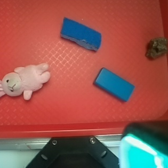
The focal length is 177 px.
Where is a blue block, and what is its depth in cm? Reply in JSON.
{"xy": [114, 85], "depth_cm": 29.1}
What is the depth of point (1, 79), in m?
0.303
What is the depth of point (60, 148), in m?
0.276
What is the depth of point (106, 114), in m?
0.297
